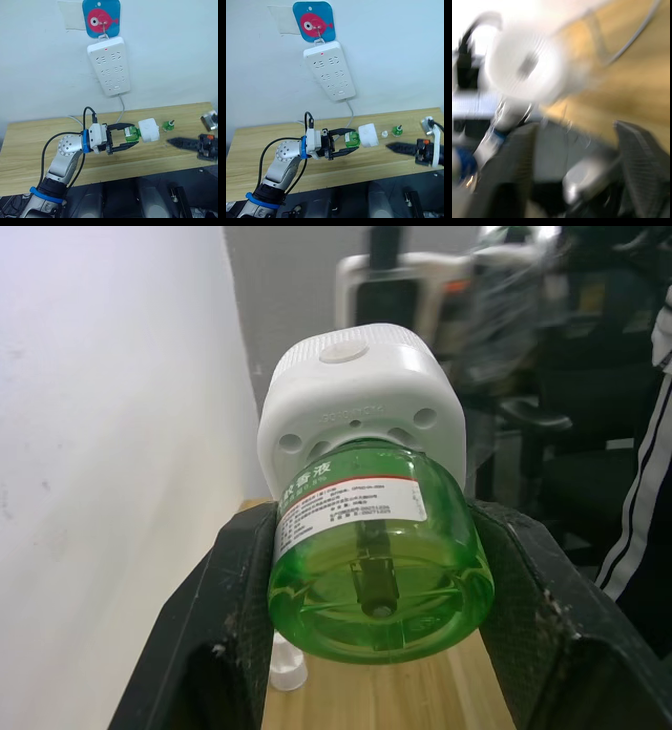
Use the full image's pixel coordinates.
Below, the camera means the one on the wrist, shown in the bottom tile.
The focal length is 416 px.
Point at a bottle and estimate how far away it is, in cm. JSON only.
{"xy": [378, 561], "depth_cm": 6.7}
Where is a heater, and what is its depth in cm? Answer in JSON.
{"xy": [363, 401], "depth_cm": 9.3}
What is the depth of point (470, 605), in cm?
7.3
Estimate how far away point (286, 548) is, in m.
0.072
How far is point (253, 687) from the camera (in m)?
0.064
